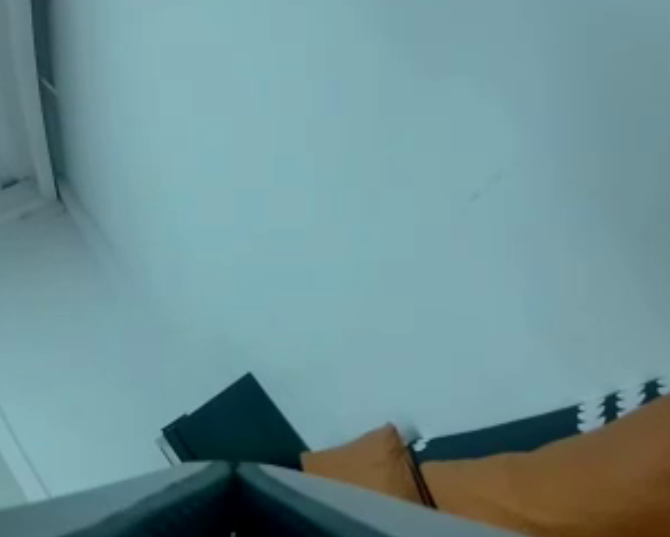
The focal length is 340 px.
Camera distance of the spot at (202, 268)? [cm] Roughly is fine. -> Depth: 109 centimeters.
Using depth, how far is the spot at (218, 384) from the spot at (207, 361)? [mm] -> Somewhere around 127 millimeters.
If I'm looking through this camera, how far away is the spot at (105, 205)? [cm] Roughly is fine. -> Maybe 143 centimeters.
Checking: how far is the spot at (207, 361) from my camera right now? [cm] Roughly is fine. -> Looks like 143 centimeters.
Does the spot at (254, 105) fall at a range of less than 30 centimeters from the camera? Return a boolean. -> False
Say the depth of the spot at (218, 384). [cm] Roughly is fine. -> Maybe 146 centimeters.
